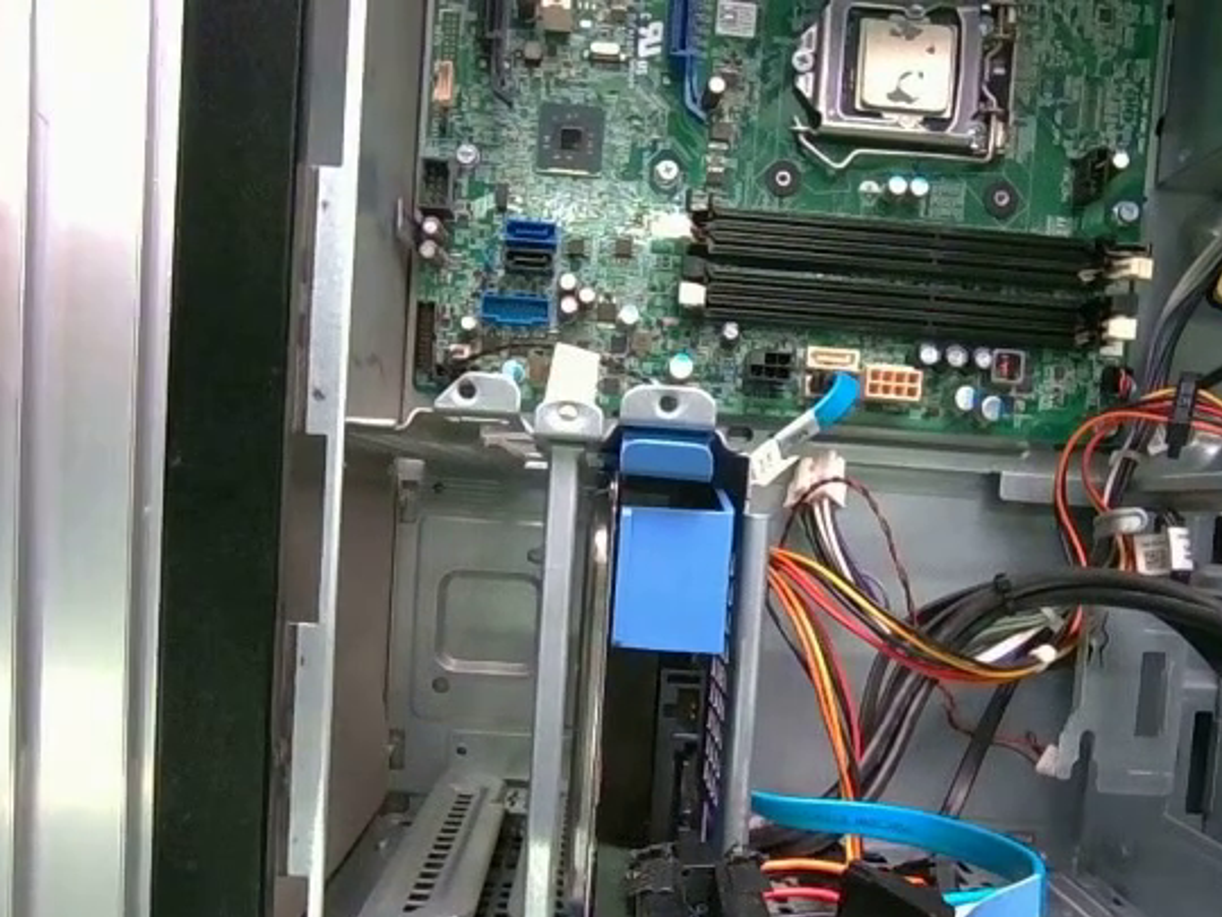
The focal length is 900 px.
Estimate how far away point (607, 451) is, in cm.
17.1
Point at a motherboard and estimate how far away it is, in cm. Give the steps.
Location: (741, 198)
Edges: (419, 188), (1142, 223)
Size in pixels = sqrt((1142 - 419)^2 + (223 - 188)^2) = 724 px
True size: about 25.1 cm
Depth = focal length * true size / size in pixels = 900 * 25.1 / 724 = 31.2 cm
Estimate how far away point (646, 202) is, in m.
0.305
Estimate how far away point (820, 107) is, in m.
0.302
